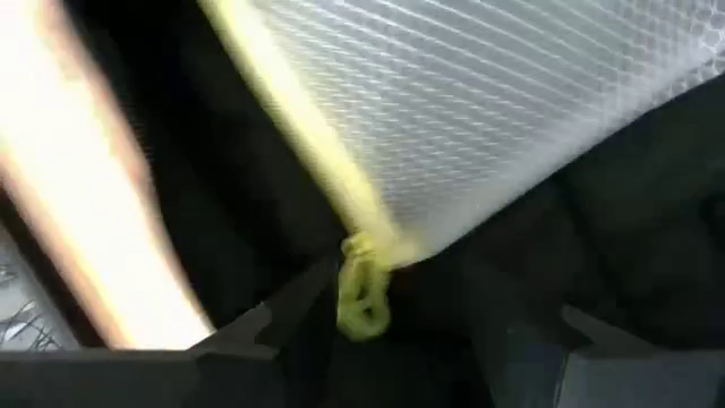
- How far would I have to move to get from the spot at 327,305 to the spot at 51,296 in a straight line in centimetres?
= 30.4
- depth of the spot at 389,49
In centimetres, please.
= 11.3
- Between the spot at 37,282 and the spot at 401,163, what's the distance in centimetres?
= 31.2
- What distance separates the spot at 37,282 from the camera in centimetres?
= 27.7
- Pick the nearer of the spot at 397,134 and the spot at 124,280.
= spot at 397,134
